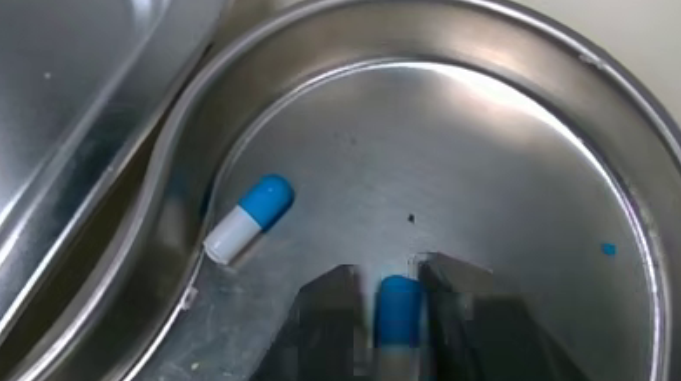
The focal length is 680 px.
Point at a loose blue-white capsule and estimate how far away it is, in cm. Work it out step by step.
Location: (251, 220)
Opposite edges: (209, 258), (286, 182)
Span in pixels = sqrt((286 - 209)^2 + (258 - 182)^2) = 108 px
Physical span: about 2.2 cm
Distance from the camera = focal length * physical span / span in pixels = 680 * 2.2 / 108 = 13.9 cm
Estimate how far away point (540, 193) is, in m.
0.136
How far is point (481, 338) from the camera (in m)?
0.076
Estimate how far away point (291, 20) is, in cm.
13.8
